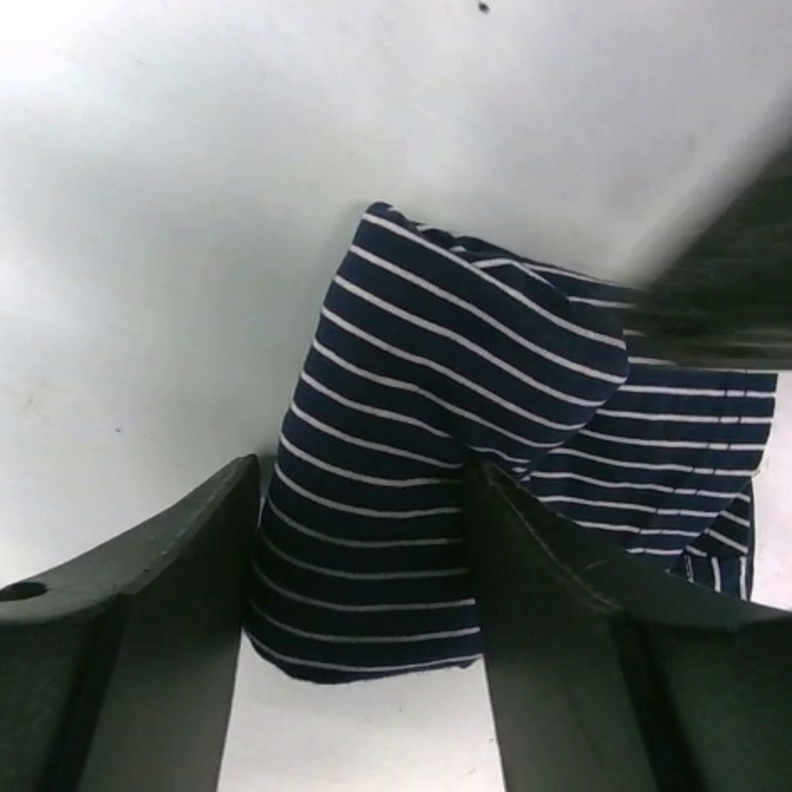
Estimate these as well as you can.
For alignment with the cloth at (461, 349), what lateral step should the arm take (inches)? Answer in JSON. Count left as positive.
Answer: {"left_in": -0.8}
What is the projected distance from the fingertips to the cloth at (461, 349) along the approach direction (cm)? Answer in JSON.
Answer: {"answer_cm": 0.5}
